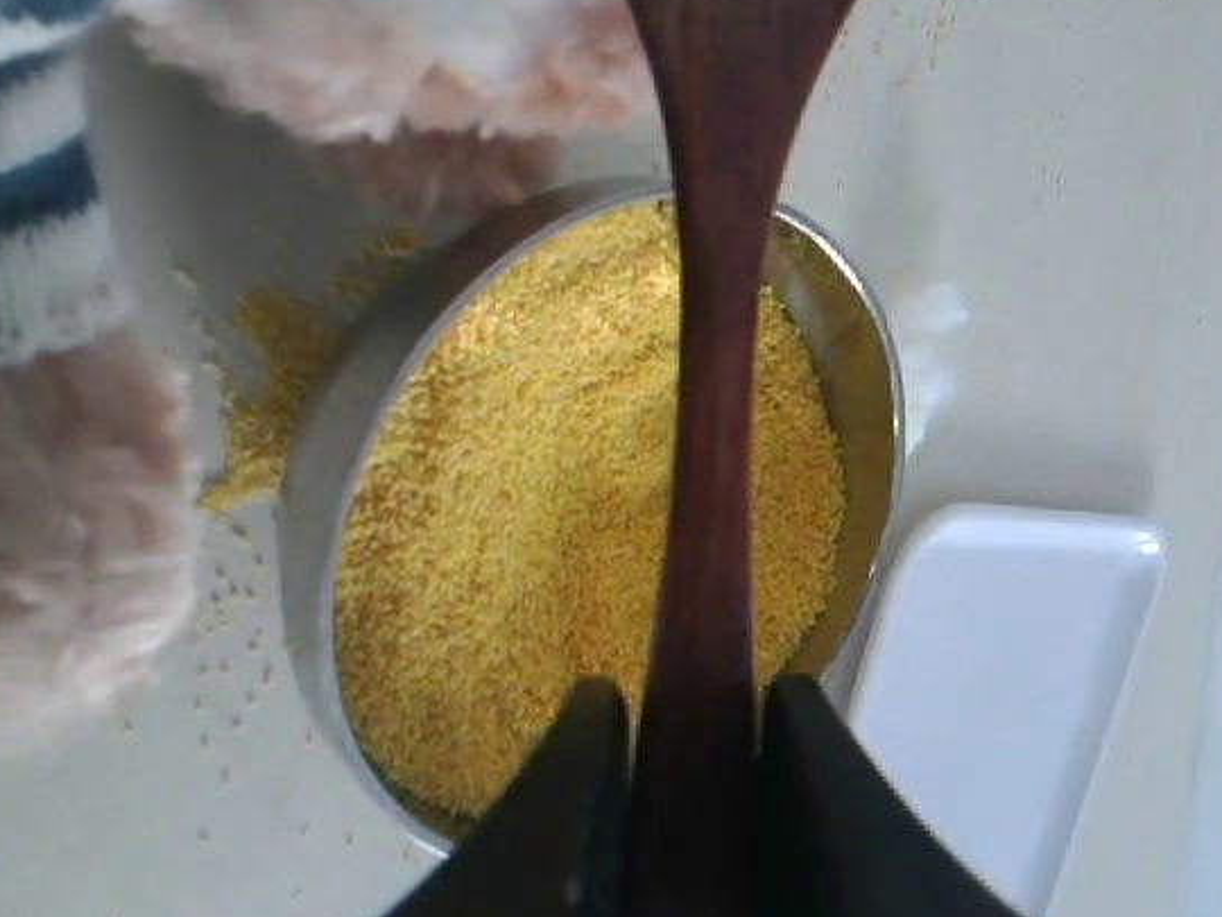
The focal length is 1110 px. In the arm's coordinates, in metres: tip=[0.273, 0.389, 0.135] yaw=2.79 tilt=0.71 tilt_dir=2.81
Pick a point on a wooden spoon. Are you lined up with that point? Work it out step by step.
Wooden spoon: at (736, 35)
Spot straight below the gripper: (218, 431)
Error right in the image ~ 0.008 m
Error up in the image ~ 0.073 m
Image right, in the arm's axes = (cos(yaw), sin(yaw)) = (cos(2.79), sin(2.79)) = (-0.939, 0.344)
Image up, in the arm's axes = (-sin(yaw), cos(yaw)) = (-0.344, -0.939)
Move = error right * image right + error up * image up = 0.008 * (-0.939, 0.344) + 0.073 * (-0.344, -0.939) = (-0.033, -0.066) m
Goal = tip + move = (0.273, 0.389) + (-0.033, -0.066) = (0.240, 0.323) m
Length of the move = sqrt((-0.033)**2 + (-0.066)**2) = 0.074 m
Lined up (within 0.02 m)? 0.074 >= 0.02, so no
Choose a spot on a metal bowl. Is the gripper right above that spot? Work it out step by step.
Metal bowl: at (822, 293)
Spot straight below the gripper: (218, 431)
Error right in the image ~ 0.110 m
Error up in the image ~ 0.025 m
Image right, in the arm's axes = (cos(yaw), sin(yaw)) = (cos(2.79), sin(2.79)) = (-0.939, 0.344)
Image up, in the arm's axes = (-sin(yaw), cos(yaw)) = (-0.344, -0.939)
Move = error right * image right + error up * image up = 0.110 * (-0.939, 0.344) + 0.025 * (-0.344, -0.939) = (-0.112, 0.014) m
Goal = tip + move = (0.273, 0.389) + (-0.112, 0.014) = (0.161, 0.403) m
Length of the move = sqrt((-0.112)**2 + 0.014**2) = 0.113 m
Lined up (within 0.02 m)? 0.113 >= 0.02, so no
